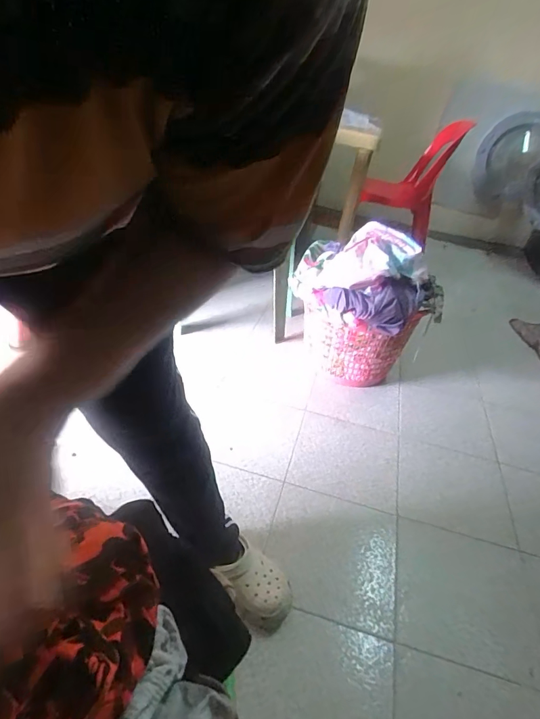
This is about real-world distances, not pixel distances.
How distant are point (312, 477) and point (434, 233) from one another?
210.1 cm

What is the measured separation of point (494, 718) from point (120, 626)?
2.505 feet

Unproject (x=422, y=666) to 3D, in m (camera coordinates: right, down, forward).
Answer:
(0.287, 0.578, 0.789)

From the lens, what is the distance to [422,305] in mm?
1178

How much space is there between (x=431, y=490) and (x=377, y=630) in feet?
1.378

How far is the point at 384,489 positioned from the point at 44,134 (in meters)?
1.125

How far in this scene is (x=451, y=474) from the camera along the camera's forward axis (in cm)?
118.6

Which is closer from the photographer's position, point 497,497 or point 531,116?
point 497,497

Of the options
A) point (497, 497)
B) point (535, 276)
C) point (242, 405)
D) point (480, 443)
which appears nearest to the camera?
point (497, 497)

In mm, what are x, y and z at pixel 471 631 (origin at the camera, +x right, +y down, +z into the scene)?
(408, 551, 848)

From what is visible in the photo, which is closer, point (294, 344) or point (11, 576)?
point (11, 576)

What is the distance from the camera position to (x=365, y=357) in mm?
1352

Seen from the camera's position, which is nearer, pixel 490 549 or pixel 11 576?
pixel 11 576

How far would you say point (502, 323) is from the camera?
1.829 metres

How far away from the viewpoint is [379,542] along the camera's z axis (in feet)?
3.244

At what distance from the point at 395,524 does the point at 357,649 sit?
1.051 feet

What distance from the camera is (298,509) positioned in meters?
1.050

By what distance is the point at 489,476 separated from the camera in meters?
1.205

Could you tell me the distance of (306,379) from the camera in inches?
57.27

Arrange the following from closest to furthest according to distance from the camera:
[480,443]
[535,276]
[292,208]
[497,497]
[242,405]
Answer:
[292,208]
[497,497]
[480,443]
[242,405]
[535,276]

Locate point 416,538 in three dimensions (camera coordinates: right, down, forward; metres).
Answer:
(0.356, 0.437, 1.021)

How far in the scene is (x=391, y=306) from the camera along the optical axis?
3.743 ft

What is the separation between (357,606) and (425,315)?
31.59 inches
